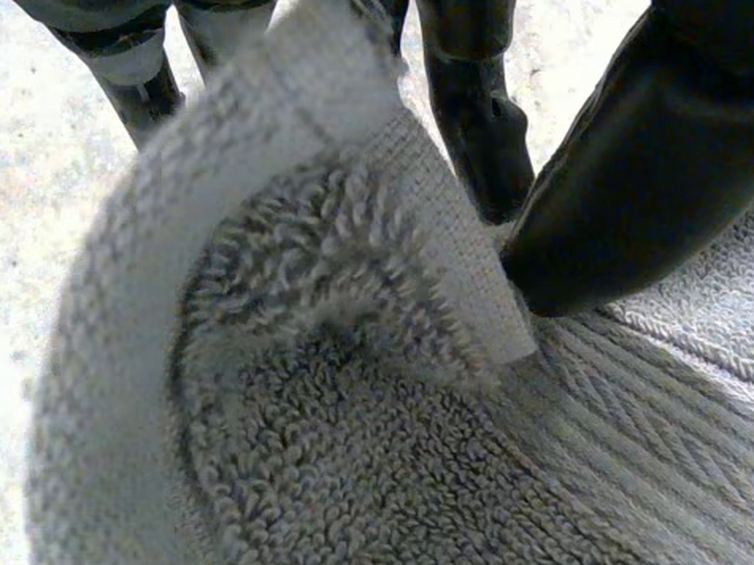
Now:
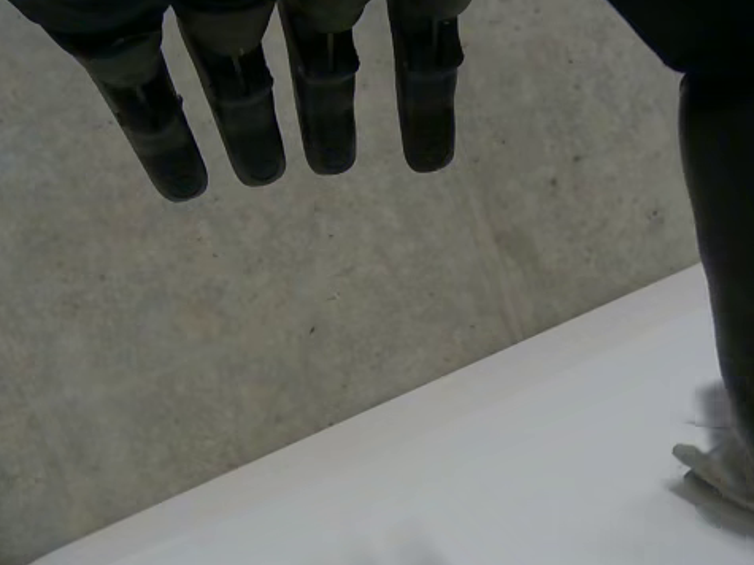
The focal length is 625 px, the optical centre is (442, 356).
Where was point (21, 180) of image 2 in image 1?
out of view
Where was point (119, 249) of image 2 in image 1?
[30, 226]
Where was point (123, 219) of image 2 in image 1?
[27, 189]
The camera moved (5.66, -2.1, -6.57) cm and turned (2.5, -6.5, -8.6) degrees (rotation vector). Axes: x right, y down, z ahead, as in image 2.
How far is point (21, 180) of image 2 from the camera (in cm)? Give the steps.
Match in image 1: out of view, so can't triangulate
Depth ≈ 55.1 cm
